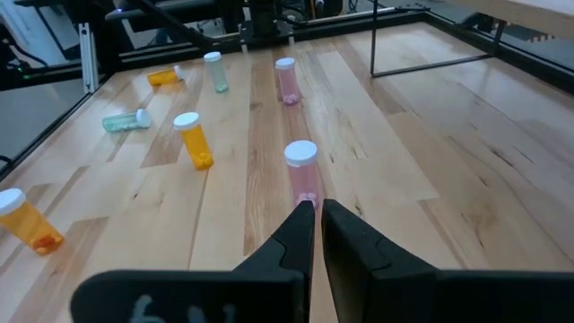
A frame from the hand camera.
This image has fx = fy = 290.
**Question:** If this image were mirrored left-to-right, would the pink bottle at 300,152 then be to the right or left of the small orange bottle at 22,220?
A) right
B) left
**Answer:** B

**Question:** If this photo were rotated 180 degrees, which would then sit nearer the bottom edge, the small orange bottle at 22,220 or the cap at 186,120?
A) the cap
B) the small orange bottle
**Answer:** A

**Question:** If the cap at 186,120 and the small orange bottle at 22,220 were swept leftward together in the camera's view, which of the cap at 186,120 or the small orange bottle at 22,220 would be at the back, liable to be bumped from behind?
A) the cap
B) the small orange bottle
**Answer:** A

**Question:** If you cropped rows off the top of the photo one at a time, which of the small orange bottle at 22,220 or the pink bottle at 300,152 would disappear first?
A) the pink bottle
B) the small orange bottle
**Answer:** A

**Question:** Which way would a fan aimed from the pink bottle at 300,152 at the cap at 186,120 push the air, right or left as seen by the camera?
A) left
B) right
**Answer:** A

